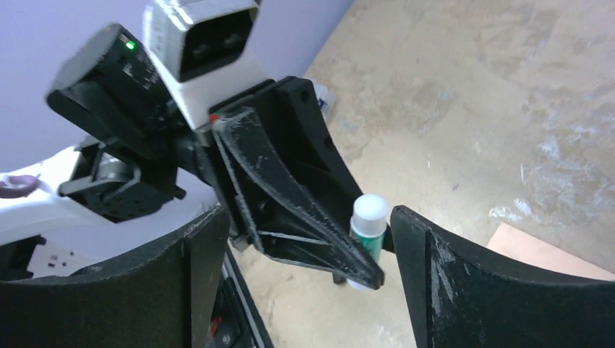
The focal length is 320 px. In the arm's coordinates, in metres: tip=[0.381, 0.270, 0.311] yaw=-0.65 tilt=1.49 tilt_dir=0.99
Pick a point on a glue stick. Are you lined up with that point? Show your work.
Glue stick: pixel (370, 206)
Spot straight below the gripper: (358, 259)
Error right in the picture ~ 0.019 m
Error up in the picture ~ 0.020 m
Picture right, in the arm's axes = (cos(yaw), sin(yaw)) = (cos(-0.65), sin(-0.65)) = (0.796, -0.605)
Picture up, in the arm's axes = (-sin(yaw), cos(yaw)) = (0.605, 0.796)
Move = error right * picture right + error up * picture up = 0.019 * (0.796, -0.605) + 0.020 * (0.605, 0.796) = (0.027, 0.004) m
Goal = tip + move = (0.381, 0.270) + (0.027, 0.004) = (0.408, 0.274) m
Distance to move = sqrt(0.027**2 + 0.004**2) = 0.027 m
Lined up (within 0.02 m)? 0.027 >= 0.02, so no
